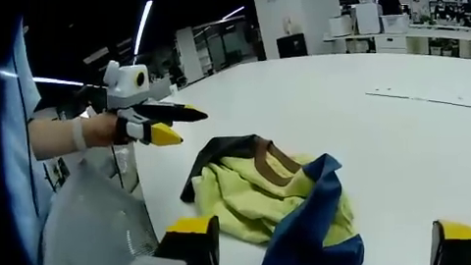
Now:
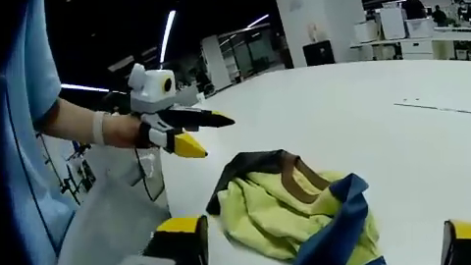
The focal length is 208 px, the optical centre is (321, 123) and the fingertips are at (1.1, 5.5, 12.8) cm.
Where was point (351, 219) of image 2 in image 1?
[325, 197]
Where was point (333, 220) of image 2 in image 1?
[306, 200]
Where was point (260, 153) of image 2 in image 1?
[233, 138]
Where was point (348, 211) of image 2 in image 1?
[321, 187]
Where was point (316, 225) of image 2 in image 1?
[290, 206]
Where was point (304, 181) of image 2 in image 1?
[277, 164]
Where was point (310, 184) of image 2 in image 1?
[283, 167]
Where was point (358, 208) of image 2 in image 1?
[331, 187]
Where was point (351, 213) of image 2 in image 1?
[325, 190]
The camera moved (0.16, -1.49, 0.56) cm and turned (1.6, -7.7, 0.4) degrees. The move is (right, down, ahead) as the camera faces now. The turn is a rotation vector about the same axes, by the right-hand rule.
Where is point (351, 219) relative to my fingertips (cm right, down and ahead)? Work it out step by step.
Match in image 1: (325, 197)
Lens distortion: too large to triangulate
Estimated depth ~ 18.1 cm
Right of the camera ~ 2.9 cm
Down from the camera ~ 9.1 cm
From the fingertips = (right, down, depth) - fingertips = (2.9, 9.1, 18.1) - (1.1, 5.5, 12.8) = (1.8, 3.6, 5.3) cm
Between the fingers? no
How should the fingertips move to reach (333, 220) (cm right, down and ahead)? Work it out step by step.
Match in image 1: (306, 200)
Lens distortion: too large to triangulate
Estimated depth ~ 17.2 cm
Right of the camera ~ 1.1 cm
Down from the camera ~ 8.7 cm
From the fingertips = (right, down, depth) - fingertips = (1.1, 8.7, 17.2) - (1.1, 5.5, 12.8) = (0.0, 3.2, 4.4) cm
Between the fingers? no
